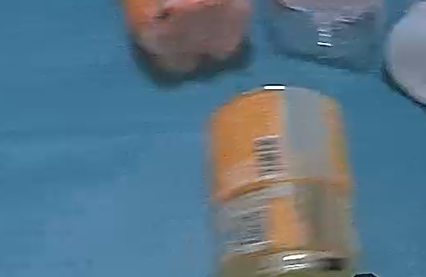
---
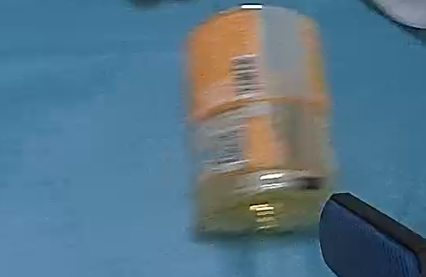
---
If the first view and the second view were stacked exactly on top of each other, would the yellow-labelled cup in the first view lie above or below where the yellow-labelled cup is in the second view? Below
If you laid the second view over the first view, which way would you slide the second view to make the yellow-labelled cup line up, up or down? Down
